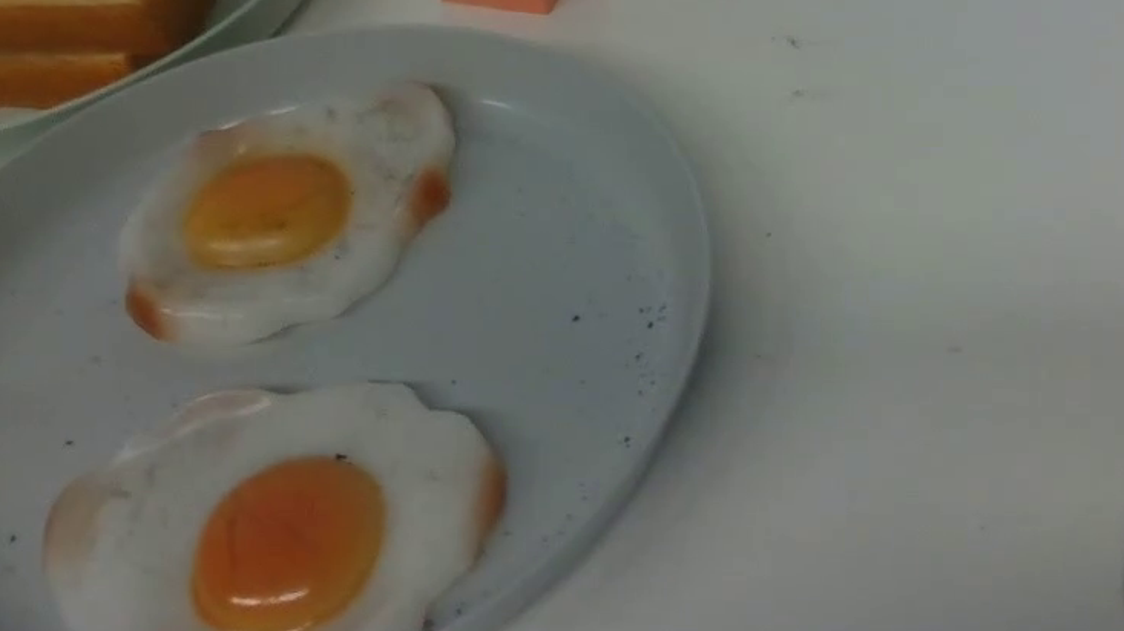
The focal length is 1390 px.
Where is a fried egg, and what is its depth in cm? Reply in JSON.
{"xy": [258, 550], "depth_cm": 25.9}
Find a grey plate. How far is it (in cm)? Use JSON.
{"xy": [537, 310], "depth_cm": 30.7}
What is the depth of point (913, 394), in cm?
28.6
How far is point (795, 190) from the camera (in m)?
0.331
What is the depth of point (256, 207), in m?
0.324
